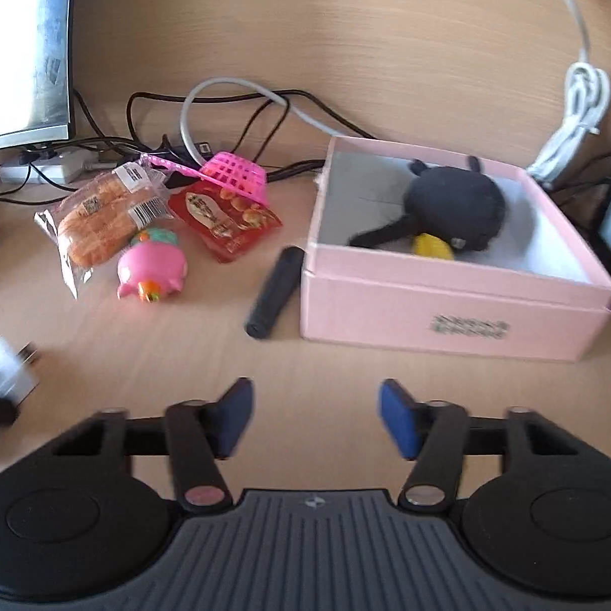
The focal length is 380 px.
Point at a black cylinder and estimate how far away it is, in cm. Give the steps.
Location: (272, 293)
Edges: (262, 285), (289, 300)
Apparent size = sqrt((289 - 262)**2 + (300 - 285)**2) = 31 px
Actual size ~ 2.1 cm
Depth = focal length * actual size / apparent size = 380 * 2.1 / 31 = 25.7 cm
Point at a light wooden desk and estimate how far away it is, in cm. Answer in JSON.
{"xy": [360, 35], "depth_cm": 31.1}
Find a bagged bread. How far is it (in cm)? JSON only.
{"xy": [105, 220], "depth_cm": 24.4}
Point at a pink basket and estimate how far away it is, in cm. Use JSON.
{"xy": [237, 178], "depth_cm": 30.3}
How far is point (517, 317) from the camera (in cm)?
19.9
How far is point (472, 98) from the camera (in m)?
0.33
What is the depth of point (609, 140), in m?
0.29
